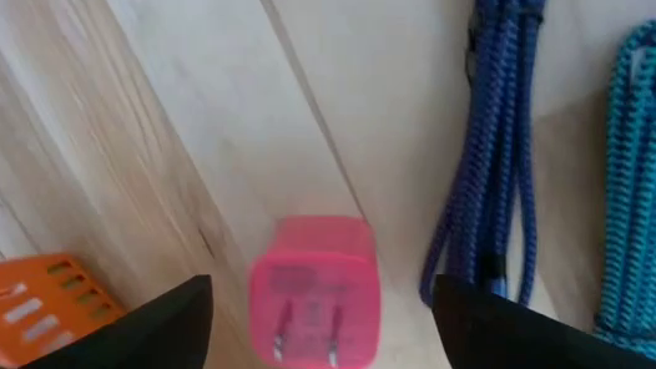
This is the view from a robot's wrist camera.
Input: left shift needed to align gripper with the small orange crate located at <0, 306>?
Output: Yes.
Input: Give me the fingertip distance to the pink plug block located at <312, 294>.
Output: I'd put it at 0.6 centimetres.
